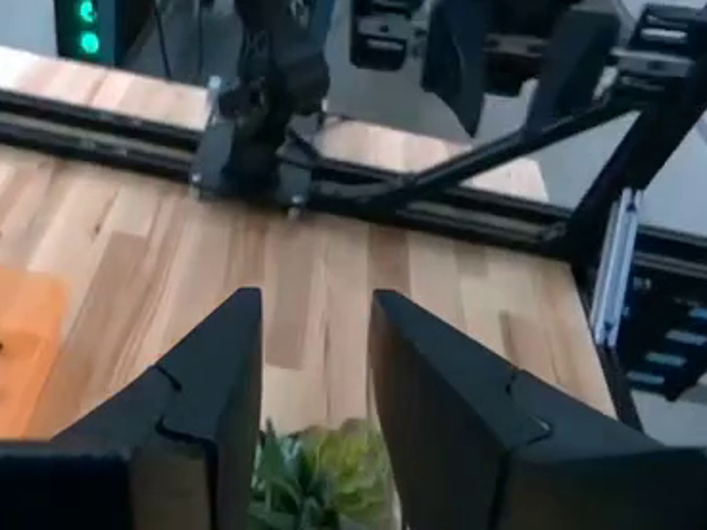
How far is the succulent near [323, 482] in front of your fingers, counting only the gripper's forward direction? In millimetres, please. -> 184
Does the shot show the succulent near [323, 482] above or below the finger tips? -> below
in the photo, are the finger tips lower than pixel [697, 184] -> yes
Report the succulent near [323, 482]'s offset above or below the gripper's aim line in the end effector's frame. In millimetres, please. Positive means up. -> -210
